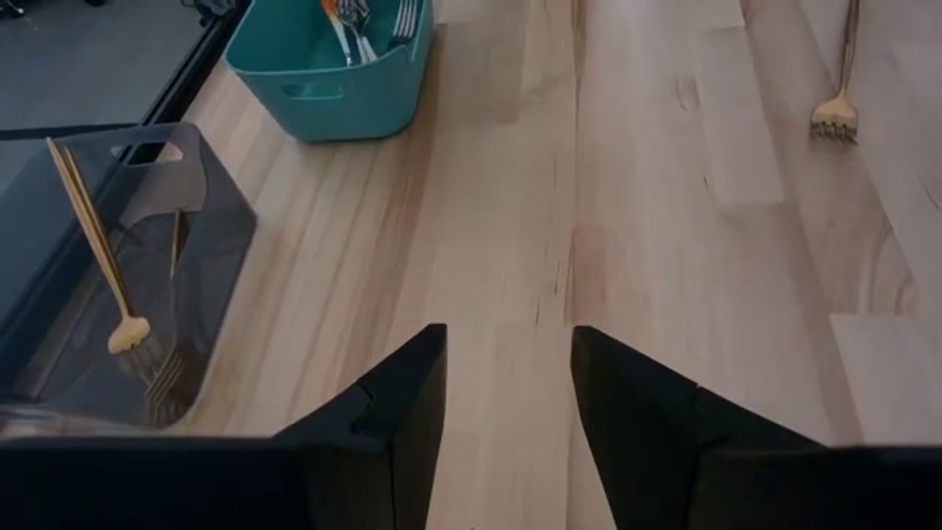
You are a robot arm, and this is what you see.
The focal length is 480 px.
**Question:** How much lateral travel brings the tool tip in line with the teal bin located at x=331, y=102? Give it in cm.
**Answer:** Left by 11.9 cm

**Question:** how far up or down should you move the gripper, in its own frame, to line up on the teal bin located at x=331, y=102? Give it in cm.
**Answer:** Up by 5.2 cm

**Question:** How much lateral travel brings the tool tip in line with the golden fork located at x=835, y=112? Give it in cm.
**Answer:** Right by 23.9 cm

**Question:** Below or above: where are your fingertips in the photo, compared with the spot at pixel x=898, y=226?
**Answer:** Below

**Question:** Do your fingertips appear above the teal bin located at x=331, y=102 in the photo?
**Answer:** No

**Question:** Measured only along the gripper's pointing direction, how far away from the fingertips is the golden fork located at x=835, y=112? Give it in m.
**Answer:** 0.249 m

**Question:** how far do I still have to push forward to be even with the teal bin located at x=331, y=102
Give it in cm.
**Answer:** 28.3 cm

